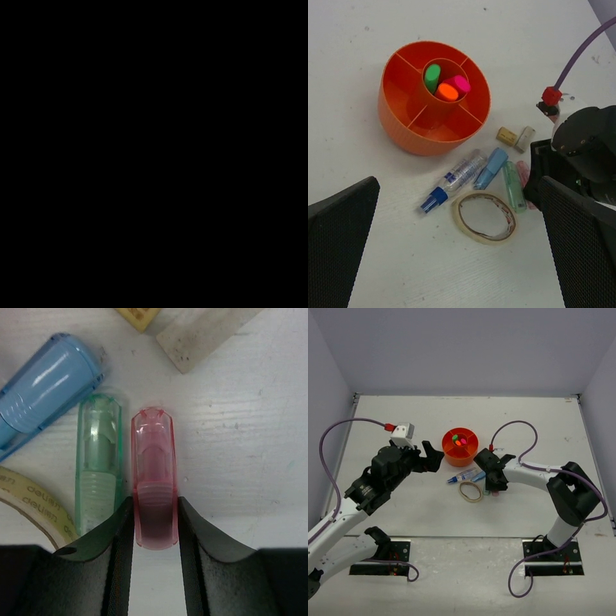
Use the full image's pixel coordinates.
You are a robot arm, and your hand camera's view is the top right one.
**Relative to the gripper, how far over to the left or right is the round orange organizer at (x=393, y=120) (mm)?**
left by 85 mm

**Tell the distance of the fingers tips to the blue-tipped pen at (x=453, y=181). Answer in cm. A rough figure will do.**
around 25 cm

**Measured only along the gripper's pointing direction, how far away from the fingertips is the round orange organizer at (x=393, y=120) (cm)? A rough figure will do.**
around 17 cm

